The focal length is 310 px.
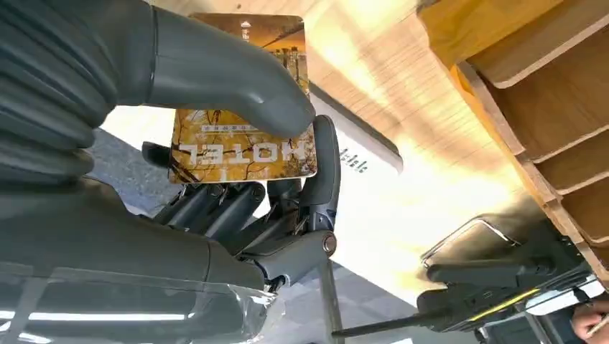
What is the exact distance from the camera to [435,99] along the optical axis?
0.192 metres

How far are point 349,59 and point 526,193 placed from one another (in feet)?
0.713

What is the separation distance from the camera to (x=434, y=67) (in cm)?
17.6

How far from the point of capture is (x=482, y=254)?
353mm

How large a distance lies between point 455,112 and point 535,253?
161mm

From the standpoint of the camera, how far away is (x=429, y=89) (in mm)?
187

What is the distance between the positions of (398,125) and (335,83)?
56 mm

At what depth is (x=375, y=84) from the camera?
18.0 cm

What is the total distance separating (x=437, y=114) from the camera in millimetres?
200

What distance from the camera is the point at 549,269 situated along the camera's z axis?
0.247 m

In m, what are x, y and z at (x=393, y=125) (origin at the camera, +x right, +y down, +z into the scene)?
(0.058, -0.032, 0.203)

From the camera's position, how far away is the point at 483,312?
0.296 meters

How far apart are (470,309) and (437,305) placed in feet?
0.119

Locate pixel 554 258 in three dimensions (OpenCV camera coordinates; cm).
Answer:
(20.4, 6.9, 25.2)

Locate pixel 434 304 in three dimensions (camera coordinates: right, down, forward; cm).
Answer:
(14.1, 14.3, 33.6)

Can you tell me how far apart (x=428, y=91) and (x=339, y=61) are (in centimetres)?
6.0

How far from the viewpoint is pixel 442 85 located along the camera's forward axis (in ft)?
0.608
